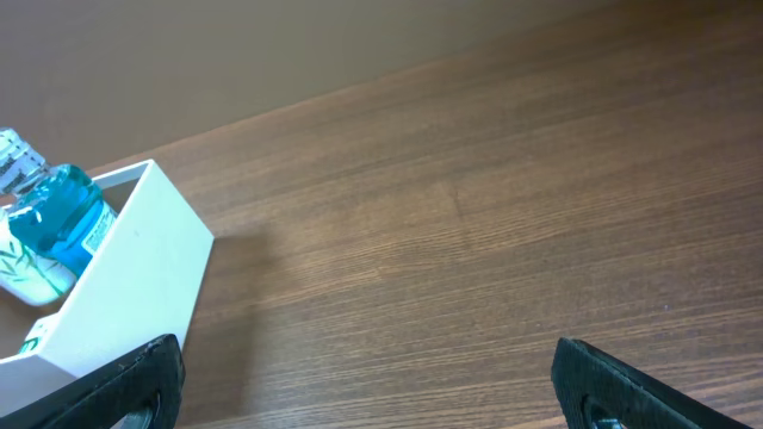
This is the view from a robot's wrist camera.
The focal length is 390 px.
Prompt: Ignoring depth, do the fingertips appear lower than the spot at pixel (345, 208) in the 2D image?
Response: Yes

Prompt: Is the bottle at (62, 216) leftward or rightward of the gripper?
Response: Left

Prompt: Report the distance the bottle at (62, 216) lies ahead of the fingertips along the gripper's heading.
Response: About 16.8 cm

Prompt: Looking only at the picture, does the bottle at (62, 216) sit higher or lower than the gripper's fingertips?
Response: Higher

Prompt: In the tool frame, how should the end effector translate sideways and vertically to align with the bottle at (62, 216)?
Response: Left 22.1 cm; down 4.2 cm

